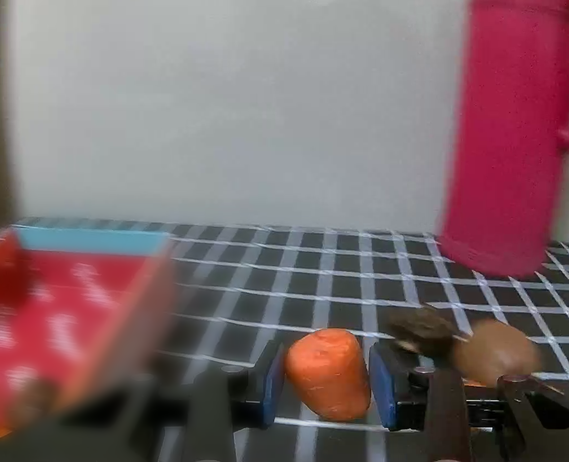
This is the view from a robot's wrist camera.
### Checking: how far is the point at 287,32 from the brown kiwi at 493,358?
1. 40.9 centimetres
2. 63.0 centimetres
1

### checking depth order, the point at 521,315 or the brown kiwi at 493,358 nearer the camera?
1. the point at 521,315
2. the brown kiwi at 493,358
2

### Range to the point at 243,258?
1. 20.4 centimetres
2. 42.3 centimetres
2

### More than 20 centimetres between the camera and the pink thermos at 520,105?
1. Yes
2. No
1

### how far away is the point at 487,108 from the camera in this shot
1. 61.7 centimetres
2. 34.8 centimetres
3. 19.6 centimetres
2

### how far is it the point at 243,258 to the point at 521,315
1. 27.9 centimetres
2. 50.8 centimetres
1

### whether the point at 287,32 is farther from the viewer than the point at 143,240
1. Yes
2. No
1

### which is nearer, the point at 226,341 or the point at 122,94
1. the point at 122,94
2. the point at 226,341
2

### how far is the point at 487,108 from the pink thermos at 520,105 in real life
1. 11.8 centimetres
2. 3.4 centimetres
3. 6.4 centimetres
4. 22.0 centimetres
2

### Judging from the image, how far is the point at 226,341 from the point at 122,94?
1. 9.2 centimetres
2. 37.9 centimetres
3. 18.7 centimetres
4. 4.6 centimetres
2

